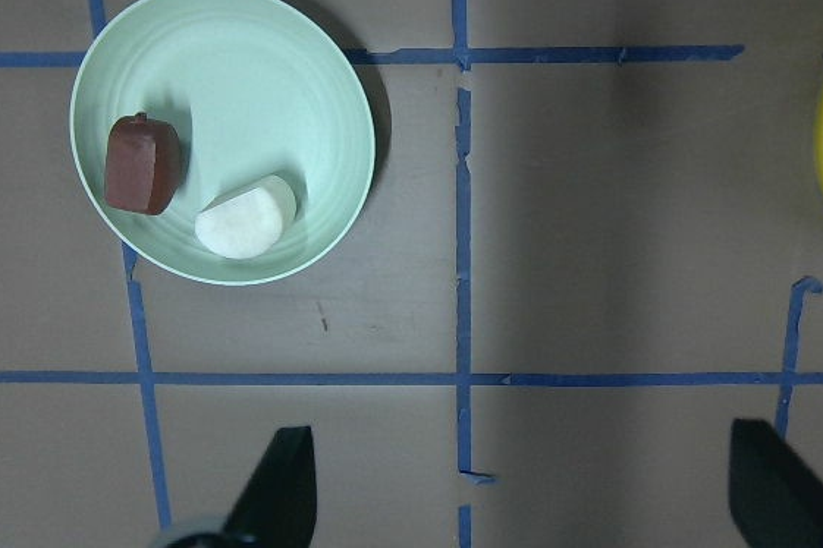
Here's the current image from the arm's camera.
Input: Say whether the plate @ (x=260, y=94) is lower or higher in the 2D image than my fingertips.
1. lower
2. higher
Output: 2
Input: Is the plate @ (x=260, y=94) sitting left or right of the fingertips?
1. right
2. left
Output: 2
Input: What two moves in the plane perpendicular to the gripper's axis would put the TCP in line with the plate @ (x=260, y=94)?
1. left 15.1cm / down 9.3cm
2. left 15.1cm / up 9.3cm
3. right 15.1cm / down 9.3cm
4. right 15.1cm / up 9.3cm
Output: 2
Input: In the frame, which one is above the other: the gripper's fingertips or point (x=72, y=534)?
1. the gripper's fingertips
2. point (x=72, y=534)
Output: 1
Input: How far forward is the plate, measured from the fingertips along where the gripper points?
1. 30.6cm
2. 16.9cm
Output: 1
